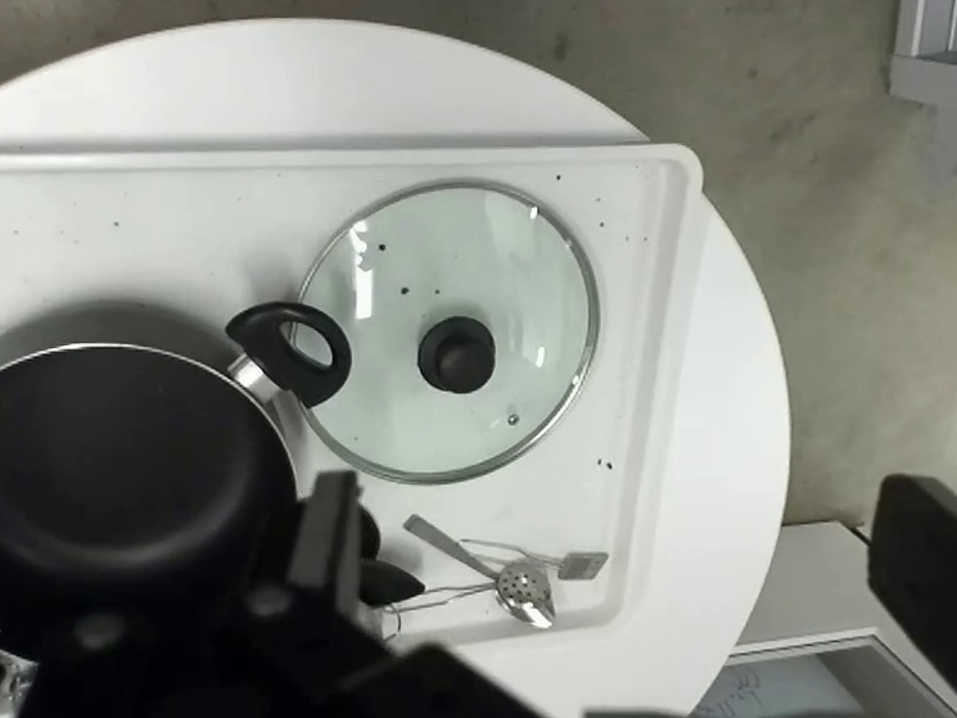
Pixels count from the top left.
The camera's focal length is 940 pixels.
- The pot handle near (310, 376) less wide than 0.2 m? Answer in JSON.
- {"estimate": true}
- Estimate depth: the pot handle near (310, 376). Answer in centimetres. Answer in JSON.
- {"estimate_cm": 59.6}
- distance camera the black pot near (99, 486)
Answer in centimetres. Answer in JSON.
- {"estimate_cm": 71.3}
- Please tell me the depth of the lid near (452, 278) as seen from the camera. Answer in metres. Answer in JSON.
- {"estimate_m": 0.718}
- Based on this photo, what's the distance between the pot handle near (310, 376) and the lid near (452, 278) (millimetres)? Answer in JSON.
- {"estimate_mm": 172}
